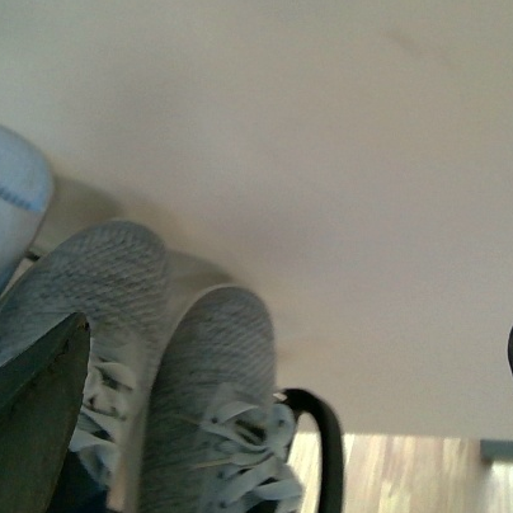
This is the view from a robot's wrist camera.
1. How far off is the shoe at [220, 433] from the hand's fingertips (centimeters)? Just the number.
18.9
